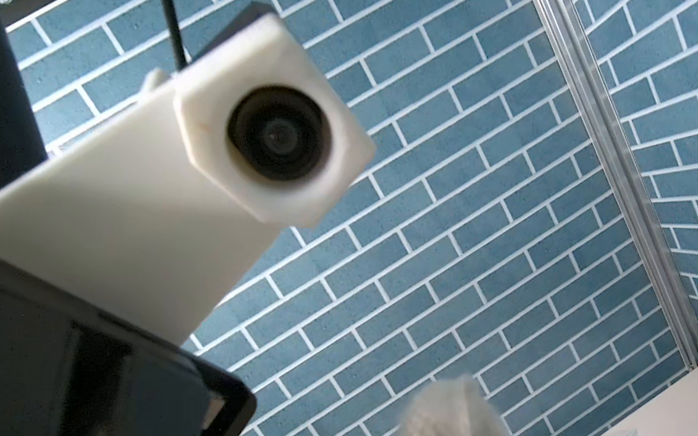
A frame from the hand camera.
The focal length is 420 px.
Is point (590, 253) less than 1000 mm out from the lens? yes
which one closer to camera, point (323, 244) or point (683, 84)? point (683, 84)
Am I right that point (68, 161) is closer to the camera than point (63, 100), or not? yes
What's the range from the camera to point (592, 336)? 598 mm
